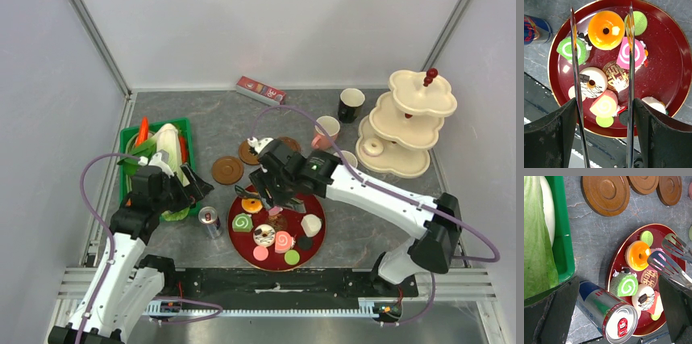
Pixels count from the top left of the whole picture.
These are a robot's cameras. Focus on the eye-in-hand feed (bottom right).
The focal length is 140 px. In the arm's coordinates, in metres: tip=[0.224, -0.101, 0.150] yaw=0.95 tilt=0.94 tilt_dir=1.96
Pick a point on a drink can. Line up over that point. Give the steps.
Drink can: at (607, 312)
Spot straight below the gripper: (576, 264)
Error right in the picture: about -0.005 m, after correcting for the viewing angle (in raw pixels, the point is right of the landing spot)
Error up in the picture: about -0.045 m
Picture right, in the arm's axes = (cos(yaw), sin(yaw)) = (cos(0.95), sin(0.95)) = (0.582, 0.813)
Picture up, in the arm's axes = (-sin(yaw), cos(yaw)) = (-0.813, 0.582)
Move = error right * picture right + error up * picture up = -0.005 * (0.582, 0.813) + (-0.045) * (-0.813, 0.582) = (0.034, -0.030) m
Goal = tip + move = (0.224, -0.101) + (0.034, -0.030) = (0.258, -0.131) m
Distance to move = sqrt(0.034^2 + (-0.030)^2) = 0.045 m
Lined up already (within 0.02 m)? 0.045 >= 0.02, so no
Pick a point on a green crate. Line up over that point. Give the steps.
Green crate: at (562, 239)
Spot straight below the gripper: (576, 264)
Error right in the picture: about -0.037 m
Error up in the picture: about 0.045 m
Picture right, in the arm's axes = (cos(yaw), sin(yaw)) = (cos(0.95), sin(0.95)) = (0.582, 0.813)
Picture up, in the arm's axes = (-sin(yaw), cos(yaw)) = (-0.813, 0.582)
Move = error right * picture right + error up * picture up = -0.037 * (0.582, 0.813) + 0.045 * (-0.813, 0.582) = (-0.058, -0.004) m
Goal = tip + move = (0.224, -0.101) + (-0.058, -0.004) = (0.166, -0.105) m
Distance to move = sqrt((-0.058)^2 + (-0.004)^2) = 0.058 m
Lined up already (within 0.02 m)? 0.058 >= 0.02, so no
